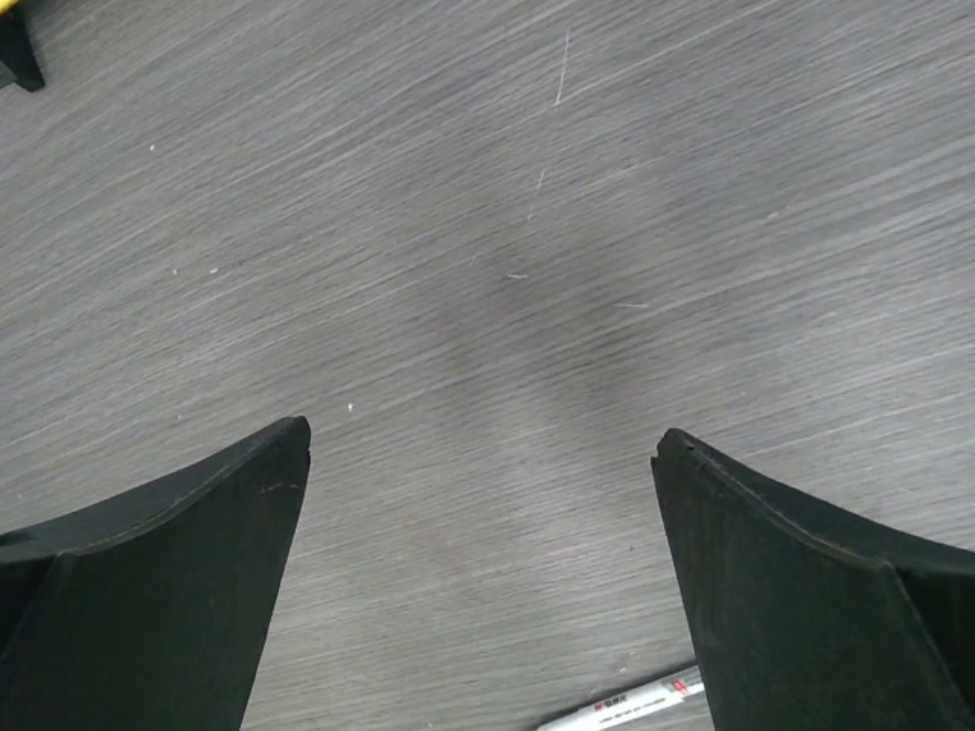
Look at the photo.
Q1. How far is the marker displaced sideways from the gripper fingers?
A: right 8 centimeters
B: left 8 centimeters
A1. A

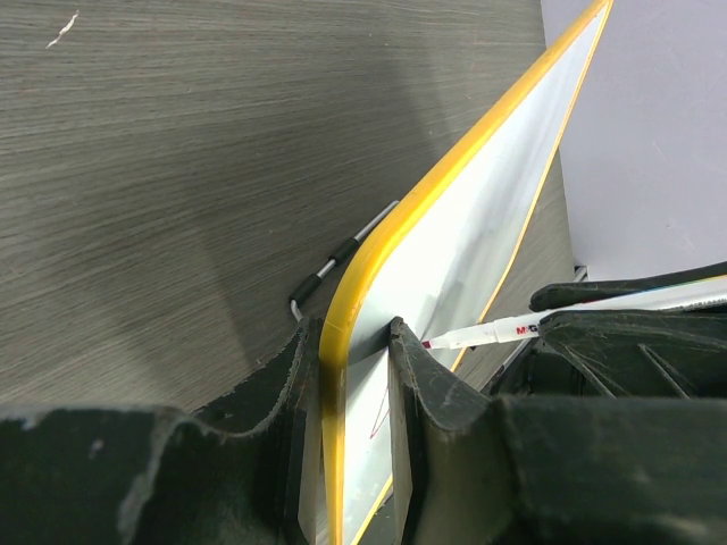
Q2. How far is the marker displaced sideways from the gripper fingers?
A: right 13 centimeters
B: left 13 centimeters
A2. A

